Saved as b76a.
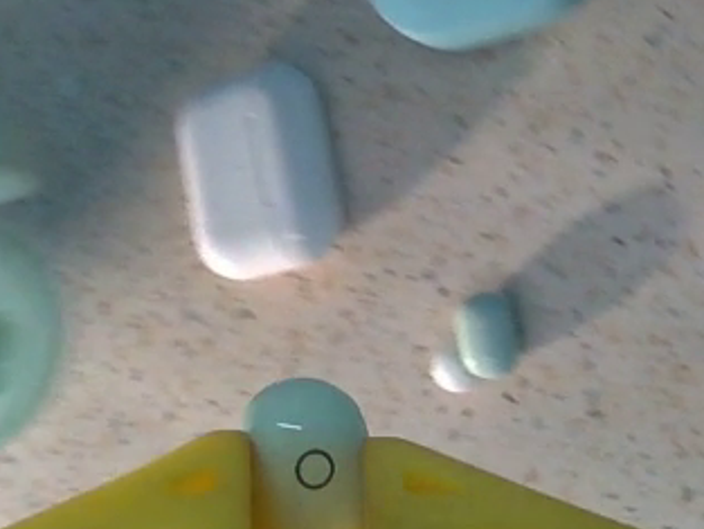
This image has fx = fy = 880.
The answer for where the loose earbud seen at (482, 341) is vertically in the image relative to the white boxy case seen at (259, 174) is down.
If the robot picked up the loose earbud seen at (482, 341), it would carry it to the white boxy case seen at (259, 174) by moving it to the left in the frame.
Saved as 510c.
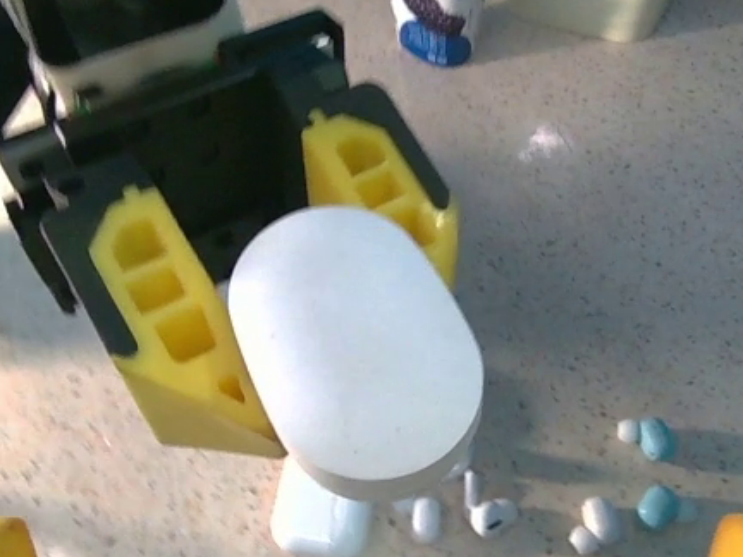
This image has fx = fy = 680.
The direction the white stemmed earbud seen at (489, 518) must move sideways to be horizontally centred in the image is left.
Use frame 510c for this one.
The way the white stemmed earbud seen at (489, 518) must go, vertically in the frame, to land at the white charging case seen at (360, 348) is up.
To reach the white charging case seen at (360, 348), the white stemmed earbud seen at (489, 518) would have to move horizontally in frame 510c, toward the left.
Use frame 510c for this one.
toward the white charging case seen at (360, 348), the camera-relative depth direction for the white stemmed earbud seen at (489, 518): closer
